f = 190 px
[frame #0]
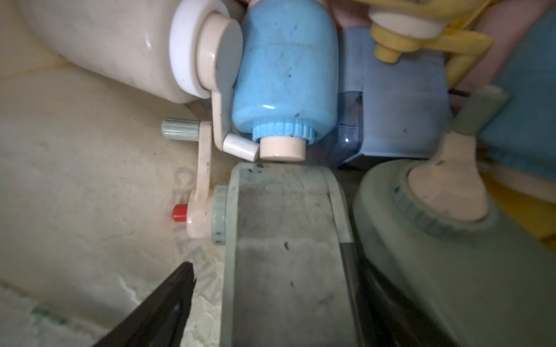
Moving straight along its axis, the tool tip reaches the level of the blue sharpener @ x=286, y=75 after 3.4 centimeters.
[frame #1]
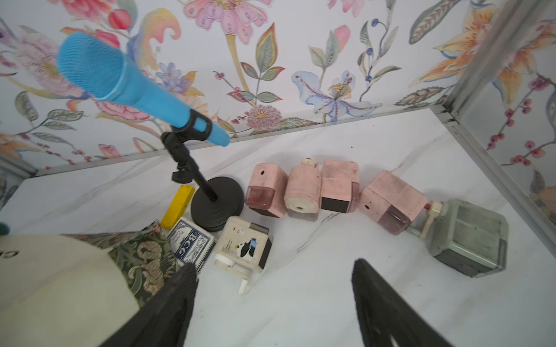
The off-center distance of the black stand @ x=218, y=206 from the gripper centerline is 10.7 centimeters to the left.
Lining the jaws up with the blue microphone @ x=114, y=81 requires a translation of 13.9 centimeters to the left and 7.4 centimeters up.
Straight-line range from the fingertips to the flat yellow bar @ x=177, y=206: 36.5 centimeters.
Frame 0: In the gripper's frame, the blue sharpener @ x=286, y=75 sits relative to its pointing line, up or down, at 8.3 centimeters up.
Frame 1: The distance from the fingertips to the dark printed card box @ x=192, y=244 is 30.0 centimeters.
